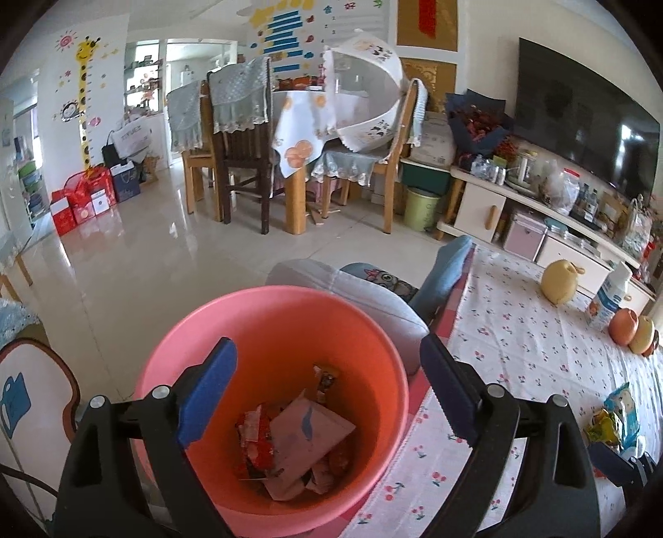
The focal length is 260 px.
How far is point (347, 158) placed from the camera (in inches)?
50.60

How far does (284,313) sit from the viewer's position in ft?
0.84

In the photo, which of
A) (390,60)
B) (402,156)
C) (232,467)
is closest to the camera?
(232,467)

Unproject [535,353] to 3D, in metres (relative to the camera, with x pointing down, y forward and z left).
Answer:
(0.112, 0.243, -0.279)

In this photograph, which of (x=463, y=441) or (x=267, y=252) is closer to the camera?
(x=463, y=441)

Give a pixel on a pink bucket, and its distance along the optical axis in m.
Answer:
(265, 315), 0.256 m

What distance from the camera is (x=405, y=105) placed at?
102.1cm

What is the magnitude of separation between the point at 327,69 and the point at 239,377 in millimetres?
1159

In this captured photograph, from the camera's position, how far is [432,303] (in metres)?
0.35

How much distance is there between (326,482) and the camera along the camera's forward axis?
0.24 m

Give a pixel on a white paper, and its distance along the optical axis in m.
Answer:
(305, 435), 0.267 m

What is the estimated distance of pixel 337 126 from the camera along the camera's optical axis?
3.416 ft

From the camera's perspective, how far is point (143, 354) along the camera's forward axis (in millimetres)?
727

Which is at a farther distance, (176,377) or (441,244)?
(441,244)

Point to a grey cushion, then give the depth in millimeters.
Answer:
(373, 298), 310 millimeters

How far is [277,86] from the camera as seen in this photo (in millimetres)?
1557

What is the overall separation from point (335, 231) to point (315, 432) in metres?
1.27

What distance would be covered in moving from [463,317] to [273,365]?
0.830 feet

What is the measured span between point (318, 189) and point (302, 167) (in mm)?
396

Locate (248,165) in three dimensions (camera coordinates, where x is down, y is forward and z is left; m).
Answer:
(-0.556, 1.224, 0.423)
